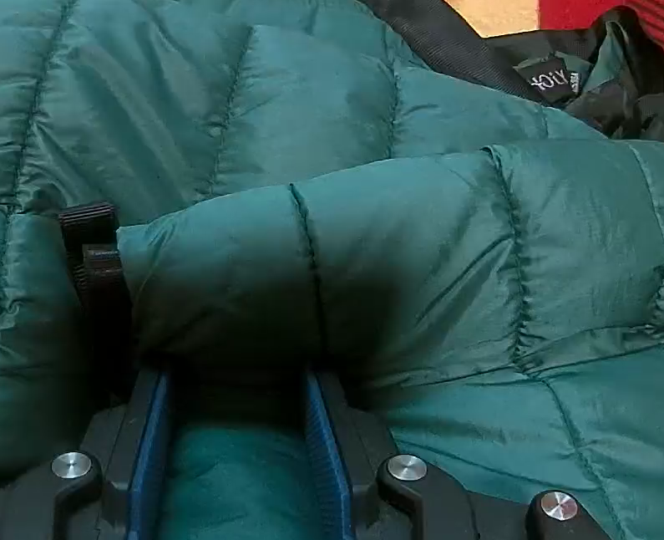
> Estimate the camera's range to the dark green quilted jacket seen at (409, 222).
Approx. 10.8 cm
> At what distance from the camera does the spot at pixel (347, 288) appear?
Approx. 10.6 cm
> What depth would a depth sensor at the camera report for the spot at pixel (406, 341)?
Approx. 11.4 cm
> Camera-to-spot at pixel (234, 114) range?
Approx. 12.6 cm
